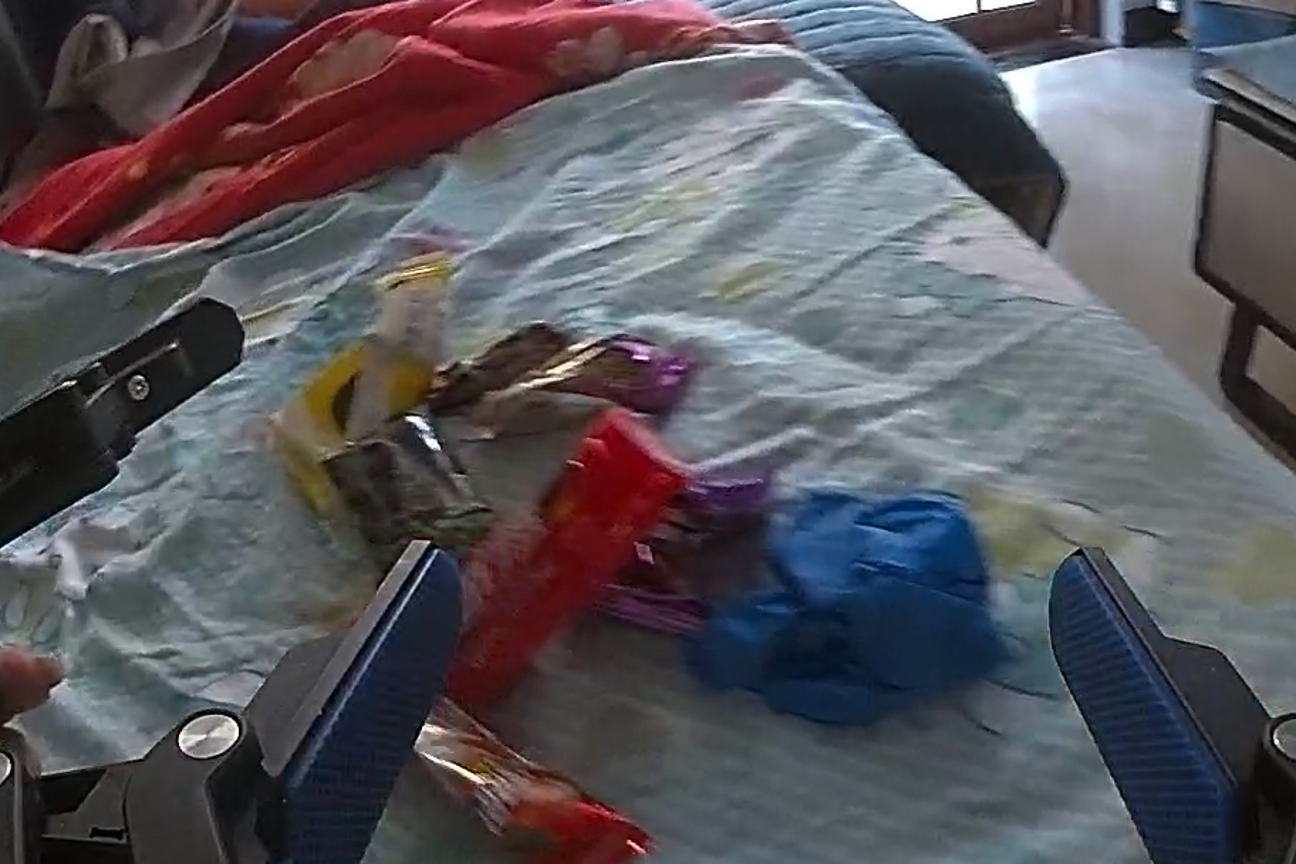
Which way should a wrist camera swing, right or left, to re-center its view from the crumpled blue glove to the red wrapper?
Left
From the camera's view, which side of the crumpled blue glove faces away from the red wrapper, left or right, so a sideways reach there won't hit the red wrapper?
Right
